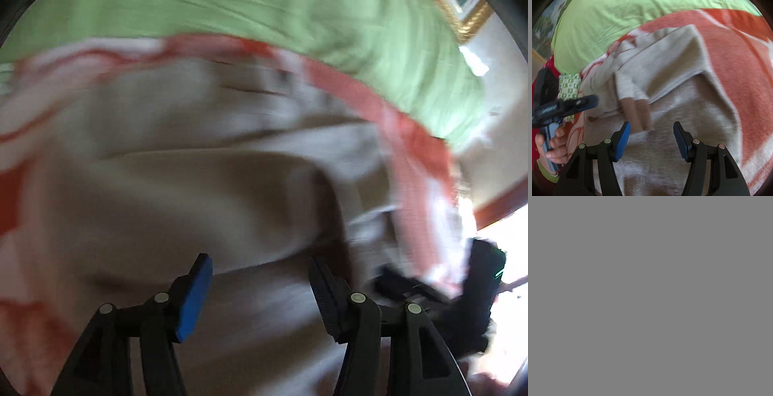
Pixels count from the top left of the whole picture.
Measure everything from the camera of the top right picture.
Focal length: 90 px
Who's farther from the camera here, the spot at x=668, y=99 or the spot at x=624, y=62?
the spot at x=624, y=62

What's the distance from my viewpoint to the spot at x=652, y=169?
12.2 cm

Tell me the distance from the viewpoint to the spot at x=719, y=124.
10.3 cm

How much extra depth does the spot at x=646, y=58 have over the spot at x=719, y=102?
10.4 cm

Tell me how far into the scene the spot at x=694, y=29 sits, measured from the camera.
16.4 cm

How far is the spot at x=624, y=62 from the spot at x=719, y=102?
25.6 cm

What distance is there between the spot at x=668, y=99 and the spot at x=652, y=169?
13.3 cm

